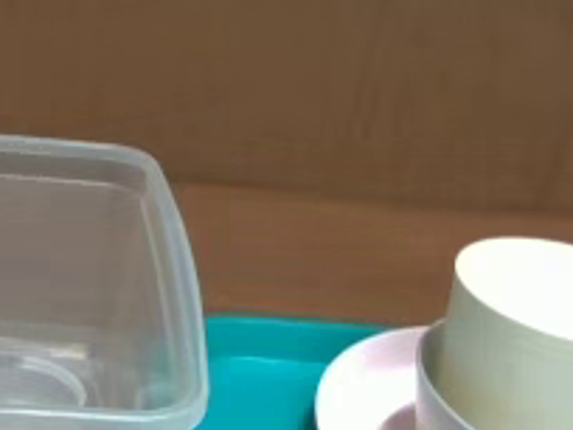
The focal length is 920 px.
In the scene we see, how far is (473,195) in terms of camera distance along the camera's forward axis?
2.220ft

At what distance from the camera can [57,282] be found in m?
0.387

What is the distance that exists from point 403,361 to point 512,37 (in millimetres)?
278

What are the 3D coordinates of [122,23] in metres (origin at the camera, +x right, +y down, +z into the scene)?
(-0.105, -0.122, 0.585)

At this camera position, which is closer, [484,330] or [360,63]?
[484,330]

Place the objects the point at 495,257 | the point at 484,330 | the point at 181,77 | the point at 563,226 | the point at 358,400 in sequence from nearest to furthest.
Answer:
1. the point at 484,330
2. the point at 495,257
3. the point at 358,400
4. the point at 181,77
5. the point at 563,226

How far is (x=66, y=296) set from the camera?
39.1cm

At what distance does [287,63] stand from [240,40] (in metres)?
0.035

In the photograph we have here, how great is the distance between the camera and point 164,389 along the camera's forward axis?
0.259m

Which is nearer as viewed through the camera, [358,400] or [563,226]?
[358,400]

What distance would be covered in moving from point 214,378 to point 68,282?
8.0cm

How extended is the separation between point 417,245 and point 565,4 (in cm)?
17.3

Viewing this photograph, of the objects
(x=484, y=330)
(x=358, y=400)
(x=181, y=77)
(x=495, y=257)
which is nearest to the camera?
(x=484, y=330)

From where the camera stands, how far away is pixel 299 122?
634 millimetres

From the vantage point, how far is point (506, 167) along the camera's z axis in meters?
0.672

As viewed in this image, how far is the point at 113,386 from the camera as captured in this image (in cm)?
37.7

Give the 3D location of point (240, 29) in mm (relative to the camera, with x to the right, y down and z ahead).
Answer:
(-32, -117, 600)

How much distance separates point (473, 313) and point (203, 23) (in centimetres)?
32.0

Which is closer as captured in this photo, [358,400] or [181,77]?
[358,400]

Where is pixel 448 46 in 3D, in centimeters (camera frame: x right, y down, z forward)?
(9.6, -10.5, 62.6)

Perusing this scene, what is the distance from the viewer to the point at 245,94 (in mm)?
619

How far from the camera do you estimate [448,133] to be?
653 millimetres

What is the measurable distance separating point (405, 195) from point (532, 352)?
0.343m
